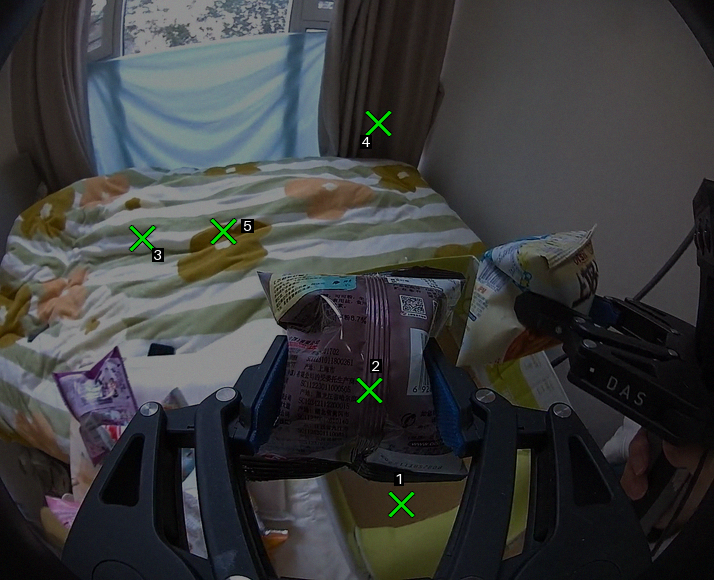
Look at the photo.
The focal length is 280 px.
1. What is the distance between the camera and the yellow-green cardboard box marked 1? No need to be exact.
Estimated at 10 inches.
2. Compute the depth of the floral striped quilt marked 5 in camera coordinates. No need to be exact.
Around 33 inches.
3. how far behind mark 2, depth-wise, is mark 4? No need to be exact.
I'd say 45 inches.
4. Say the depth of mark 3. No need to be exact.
That's 30 inches.
